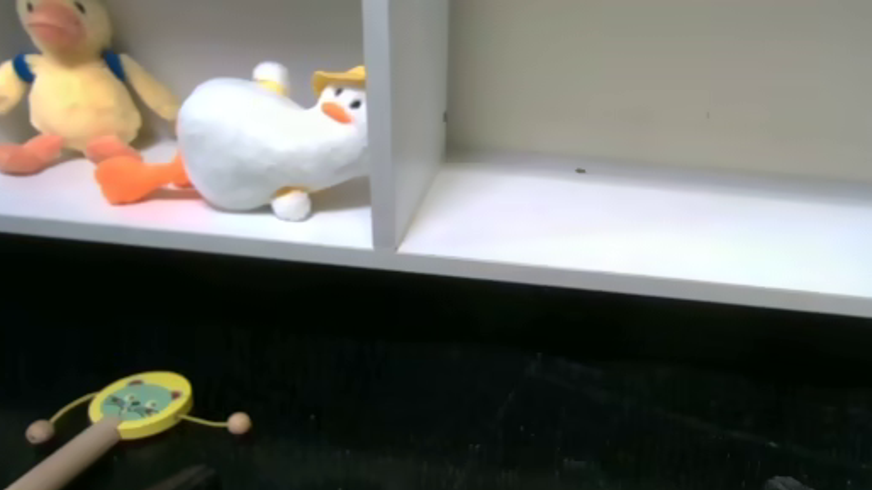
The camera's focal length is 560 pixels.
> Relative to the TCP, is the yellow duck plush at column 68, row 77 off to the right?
No
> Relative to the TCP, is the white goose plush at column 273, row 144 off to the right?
No
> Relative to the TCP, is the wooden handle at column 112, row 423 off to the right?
No
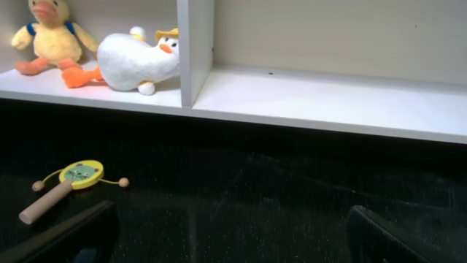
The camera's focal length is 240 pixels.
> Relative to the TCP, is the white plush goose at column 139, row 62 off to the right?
No
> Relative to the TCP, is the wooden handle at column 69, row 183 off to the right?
No
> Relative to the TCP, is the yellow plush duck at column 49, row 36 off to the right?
No
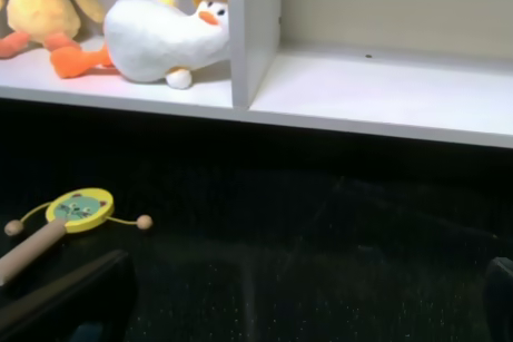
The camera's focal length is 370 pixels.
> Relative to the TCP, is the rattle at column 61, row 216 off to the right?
No
